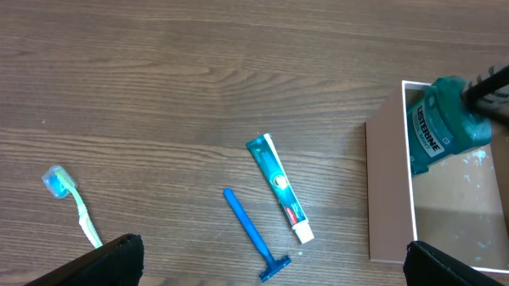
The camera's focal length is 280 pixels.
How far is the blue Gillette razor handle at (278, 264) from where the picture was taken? 310 mm.
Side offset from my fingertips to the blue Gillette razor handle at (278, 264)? Right 7 mm.
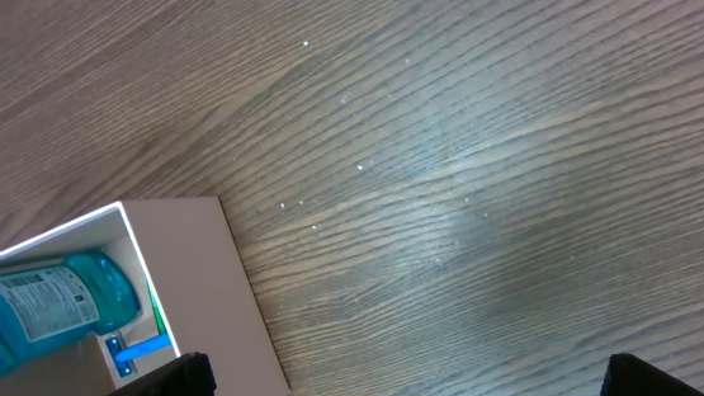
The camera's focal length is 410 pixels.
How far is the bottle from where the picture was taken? 335 mm.
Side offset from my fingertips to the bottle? Left 276 mm.
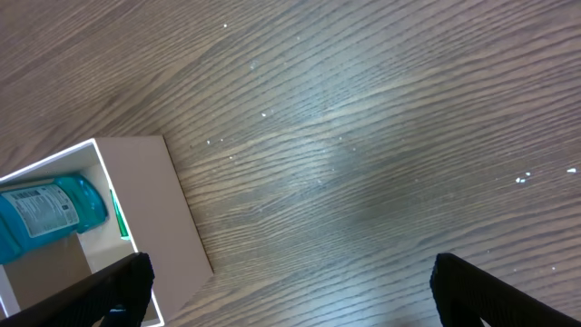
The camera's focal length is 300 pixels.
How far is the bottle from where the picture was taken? 328 mm.
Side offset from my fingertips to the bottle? Left 270 mm.
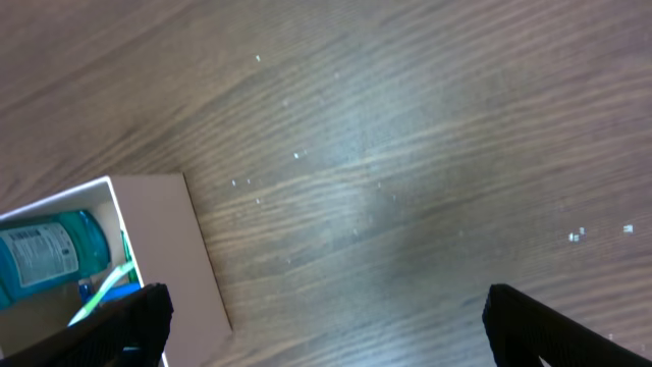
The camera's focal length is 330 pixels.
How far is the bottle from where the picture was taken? 333 mm.
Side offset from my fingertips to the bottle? Left 276 mm.
